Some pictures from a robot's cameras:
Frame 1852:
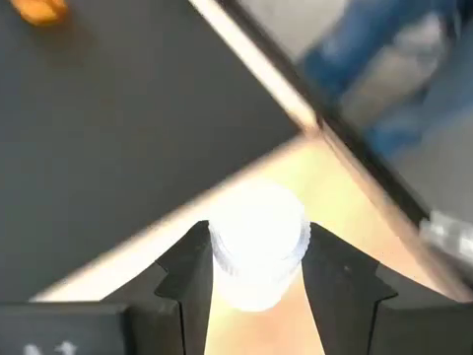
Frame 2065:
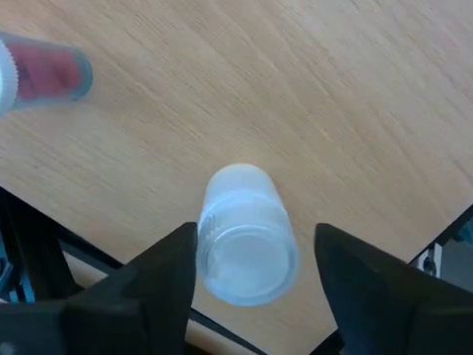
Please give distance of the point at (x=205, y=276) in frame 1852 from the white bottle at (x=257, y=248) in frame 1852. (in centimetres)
Straight line: 1.8 cm.

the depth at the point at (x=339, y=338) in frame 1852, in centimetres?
About 7.6 cm from the camera.

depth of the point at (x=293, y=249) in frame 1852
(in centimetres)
I'd estimate 9.2 cm.

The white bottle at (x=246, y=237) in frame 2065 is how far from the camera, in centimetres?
Maybe 9.4 cm.

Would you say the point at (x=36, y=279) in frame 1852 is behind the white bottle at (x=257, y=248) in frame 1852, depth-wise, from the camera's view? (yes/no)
yes

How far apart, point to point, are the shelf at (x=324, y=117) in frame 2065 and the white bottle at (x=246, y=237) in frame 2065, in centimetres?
Straight line: 7.6 cm.

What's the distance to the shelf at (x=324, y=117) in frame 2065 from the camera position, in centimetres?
The depth is 14.4 cm.

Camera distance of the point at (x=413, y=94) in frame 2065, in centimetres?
That's 14.1 cm.

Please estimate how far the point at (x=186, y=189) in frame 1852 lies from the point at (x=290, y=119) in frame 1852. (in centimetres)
Around 9.9 cm, point to point.

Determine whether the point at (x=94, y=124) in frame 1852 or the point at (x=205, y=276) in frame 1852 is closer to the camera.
The point at (x=205, y=276) in frame 1852, by the look of it.

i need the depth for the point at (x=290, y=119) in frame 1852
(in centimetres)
25.4 cm from the camera.

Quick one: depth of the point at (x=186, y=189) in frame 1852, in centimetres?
The camera is 22.8 cm from the point at (x=186, y=189) in frame 1852.

